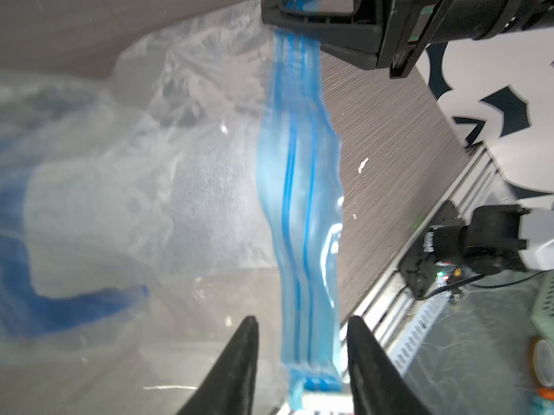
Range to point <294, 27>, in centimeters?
It's roughly 13.7 cm from the lens.
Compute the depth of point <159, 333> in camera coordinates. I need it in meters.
Close to 0.274 m.
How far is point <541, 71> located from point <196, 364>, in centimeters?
It comes to 71.6 cm.
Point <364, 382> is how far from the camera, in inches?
About 2.8 in.
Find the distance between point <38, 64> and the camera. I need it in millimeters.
The depth is 277 mm.
